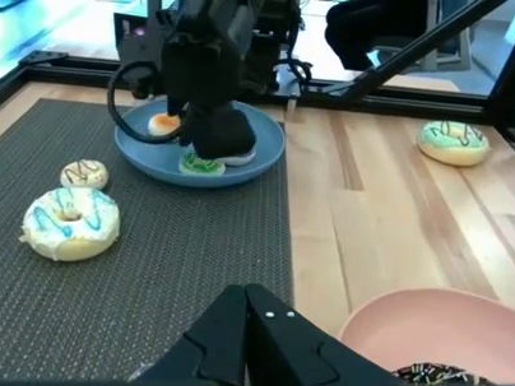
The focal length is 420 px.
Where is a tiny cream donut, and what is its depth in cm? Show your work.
Position in the image: (72, 217)
Edges: (23, 224), (119, 224)
Size in the image = 119 − 23 = 96 px
Real size ≈ 8.1 cm
Distance from the camera = focal length × real size ÷ size in the image = 420 × 8.1 ÷ 96 = 35.4 cm
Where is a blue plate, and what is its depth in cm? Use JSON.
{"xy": [162, 170], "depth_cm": 43.0}
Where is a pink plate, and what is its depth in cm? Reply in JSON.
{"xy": [428, 325], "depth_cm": 31.4}
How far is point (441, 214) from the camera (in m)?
0.451
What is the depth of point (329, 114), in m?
0.634
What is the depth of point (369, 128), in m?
0.607
